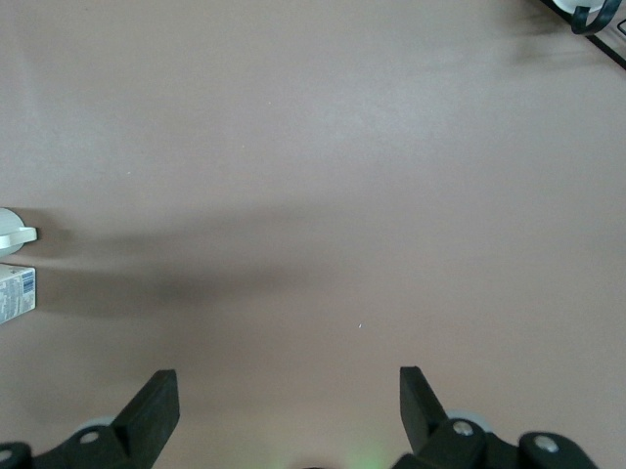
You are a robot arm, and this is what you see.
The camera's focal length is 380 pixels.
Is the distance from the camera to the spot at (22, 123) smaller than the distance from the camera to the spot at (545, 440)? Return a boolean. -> False
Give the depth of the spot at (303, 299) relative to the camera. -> 617 mm
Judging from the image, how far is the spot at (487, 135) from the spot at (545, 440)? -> 539 mm
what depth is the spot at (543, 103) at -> 545 mm
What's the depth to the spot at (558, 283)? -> 603 mm
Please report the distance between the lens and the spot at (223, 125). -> 560 mm
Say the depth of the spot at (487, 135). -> 556 mm
